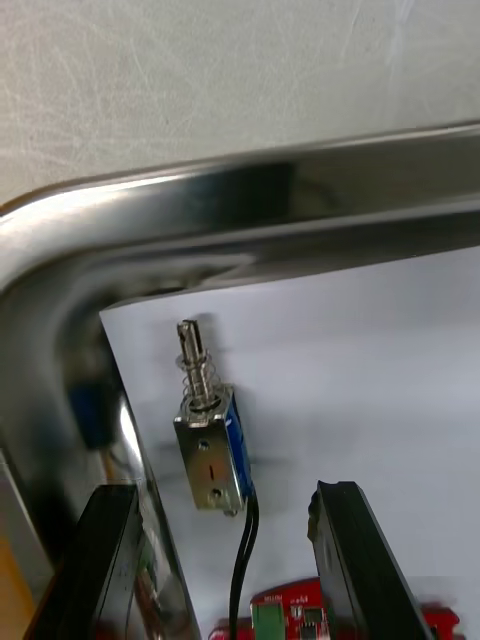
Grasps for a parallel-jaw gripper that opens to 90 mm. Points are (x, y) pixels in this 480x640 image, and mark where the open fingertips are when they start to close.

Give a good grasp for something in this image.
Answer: [[140, 421], [279, 398]]

